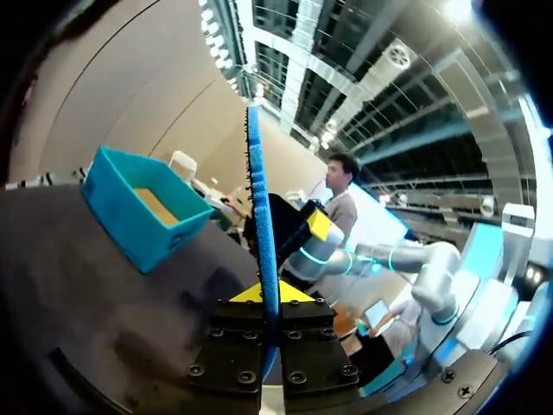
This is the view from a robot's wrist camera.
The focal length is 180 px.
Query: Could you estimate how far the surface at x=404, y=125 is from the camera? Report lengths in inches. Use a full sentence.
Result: From the lens, the surface at x=404, y=125 is about 144 inches away.
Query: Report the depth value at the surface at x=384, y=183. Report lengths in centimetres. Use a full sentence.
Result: The surface at x=384, y=183 has a depth from the camera of 578 centimetres.
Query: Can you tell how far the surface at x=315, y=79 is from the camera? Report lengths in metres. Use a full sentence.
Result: The distance from the camera to the surface at x=315, y=79 is 4.30 metres.
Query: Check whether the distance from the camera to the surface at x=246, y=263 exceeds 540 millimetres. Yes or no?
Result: yes
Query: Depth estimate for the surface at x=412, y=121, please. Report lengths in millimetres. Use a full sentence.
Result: The surface at x=412, y=121 has a depth from the camera of 3297 millimetres.
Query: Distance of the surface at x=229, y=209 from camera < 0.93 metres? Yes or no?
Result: no
